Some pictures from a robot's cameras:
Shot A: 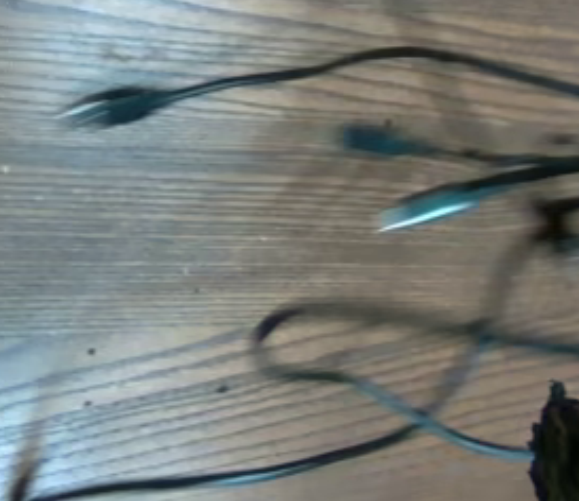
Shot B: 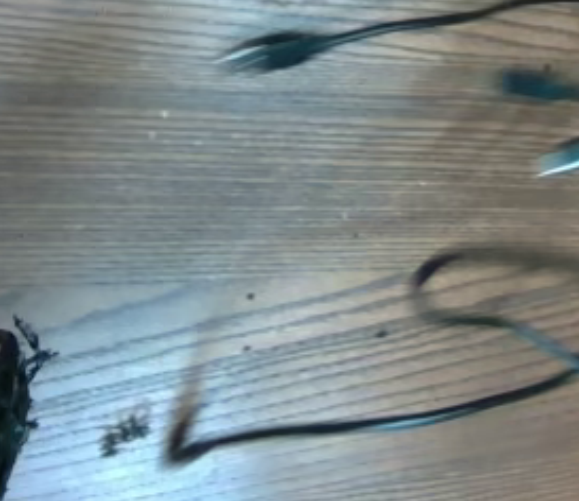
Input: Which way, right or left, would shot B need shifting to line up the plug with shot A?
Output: Left
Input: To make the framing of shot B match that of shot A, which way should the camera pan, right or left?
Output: Right
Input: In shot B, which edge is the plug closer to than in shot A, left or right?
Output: Right
